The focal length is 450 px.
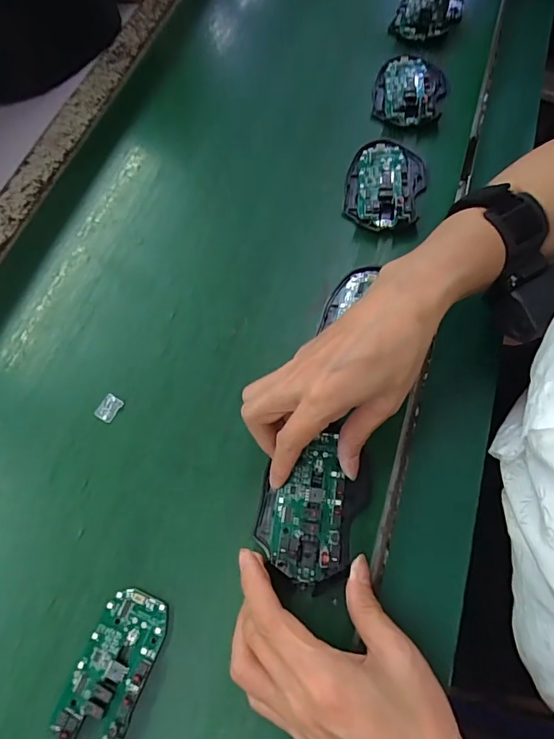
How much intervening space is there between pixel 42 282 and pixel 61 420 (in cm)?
13.6

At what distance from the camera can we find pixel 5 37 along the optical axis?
0.50 metres

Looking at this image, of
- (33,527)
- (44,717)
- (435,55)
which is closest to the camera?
(44,717)

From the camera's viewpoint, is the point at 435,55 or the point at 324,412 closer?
the point at 324,412

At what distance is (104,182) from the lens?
18.05 inches

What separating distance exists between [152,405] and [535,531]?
271 mm

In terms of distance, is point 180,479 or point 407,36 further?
point 407,36

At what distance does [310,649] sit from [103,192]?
432mm

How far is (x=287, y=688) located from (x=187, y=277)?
0.32 meters

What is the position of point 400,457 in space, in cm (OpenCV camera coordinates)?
(9.0, 6.4, 33.0)

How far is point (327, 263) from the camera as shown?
41.2 cm

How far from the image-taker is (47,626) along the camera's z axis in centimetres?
30.0

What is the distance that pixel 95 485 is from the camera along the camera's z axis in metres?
0.34

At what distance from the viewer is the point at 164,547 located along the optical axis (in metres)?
0.32

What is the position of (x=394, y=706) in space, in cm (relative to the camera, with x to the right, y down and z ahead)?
(5.7, 16.4, 21.9)

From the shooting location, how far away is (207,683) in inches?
11.07

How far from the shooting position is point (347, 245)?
0.42 metres

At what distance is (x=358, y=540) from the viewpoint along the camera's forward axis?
307mm

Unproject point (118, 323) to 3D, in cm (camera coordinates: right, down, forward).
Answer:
(-13.7, -4.0, 39.1)

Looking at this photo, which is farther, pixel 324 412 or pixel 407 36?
pixel 407 36

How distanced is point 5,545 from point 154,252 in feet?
0.89

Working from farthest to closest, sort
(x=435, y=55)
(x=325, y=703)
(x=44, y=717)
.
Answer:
(x=435, y=55)
(x=44, y=717)
(x=325, y=703)
